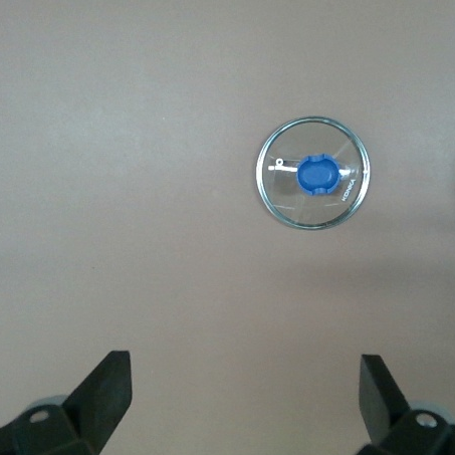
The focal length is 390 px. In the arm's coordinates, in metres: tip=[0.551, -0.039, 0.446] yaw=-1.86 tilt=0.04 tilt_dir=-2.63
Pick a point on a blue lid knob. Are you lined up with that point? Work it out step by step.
Blue lid knob: at (317, 174)
Where the gripper would land: (256, 236)
Gap right in the image ≈ 0.089 m
Gap up in the image ≈ 0.094 m
Image right, in the arm's axes = (cos(yaw), sin(yaw)) = (cos(-1.86), sin(-1.86)) = (-0.285, -0.958)
Image up, in the arm's axes = (-sin(yaw), cos(yaw)) = (0.958, -0.285)
Move = gap right × image right + gap up × image up = 0.089 × (-0.285, -0.958) + 0.094 × (0.958, -0.285) = (0.065, -0.112) m
New position = tip + move = (0.551, -0.039) + (0.065, -0.112) = (0.616, -0.151) m
Distance to move = √(0.065² + (-0.112)²) = 0.129 m
Lined up (within 0.02 m)? 0.129 ≥ 0.02, so no
